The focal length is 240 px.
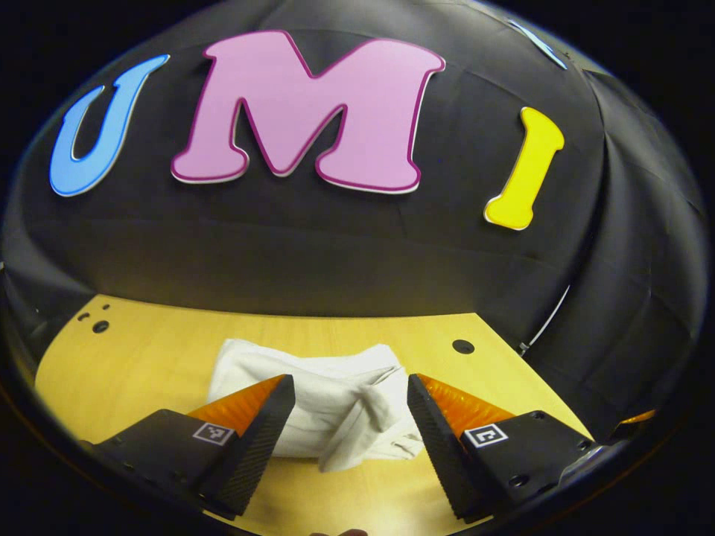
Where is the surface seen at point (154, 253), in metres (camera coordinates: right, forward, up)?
(-0.374, 0.322, 0.033)

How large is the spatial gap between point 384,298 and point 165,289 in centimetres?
48.7

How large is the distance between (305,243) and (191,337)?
32.6cm

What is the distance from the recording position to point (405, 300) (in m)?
0.517

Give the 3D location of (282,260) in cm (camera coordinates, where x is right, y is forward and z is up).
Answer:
(-12.6, 38.7, 1.5)

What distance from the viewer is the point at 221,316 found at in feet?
1.531

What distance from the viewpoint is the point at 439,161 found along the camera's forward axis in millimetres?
318

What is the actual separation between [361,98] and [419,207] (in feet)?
0.694

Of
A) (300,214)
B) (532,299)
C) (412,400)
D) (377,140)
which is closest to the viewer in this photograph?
(412,400)

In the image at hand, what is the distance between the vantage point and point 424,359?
1.435 ft

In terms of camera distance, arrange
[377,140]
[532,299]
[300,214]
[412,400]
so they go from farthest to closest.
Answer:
[532,299]
[300,214]
[377,140]
[412,400]

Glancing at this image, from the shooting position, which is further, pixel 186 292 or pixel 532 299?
pixel 532 299

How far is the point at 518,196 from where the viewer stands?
1.208 feet

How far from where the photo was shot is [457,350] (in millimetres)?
473

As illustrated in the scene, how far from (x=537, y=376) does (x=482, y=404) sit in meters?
0.472

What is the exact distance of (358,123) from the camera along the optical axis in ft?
0.869

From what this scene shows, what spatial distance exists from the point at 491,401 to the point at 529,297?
40.8cm

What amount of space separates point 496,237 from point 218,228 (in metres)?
0.515

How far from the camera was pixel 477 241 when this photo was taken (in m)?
0.429

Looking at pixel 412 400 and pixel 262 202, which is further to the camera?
pixel 262 202

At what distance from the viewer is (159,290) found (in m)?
0.390

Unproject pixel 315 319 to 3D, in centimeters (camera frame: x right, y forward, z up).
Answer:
(-9.5, 52.2, -13.3)
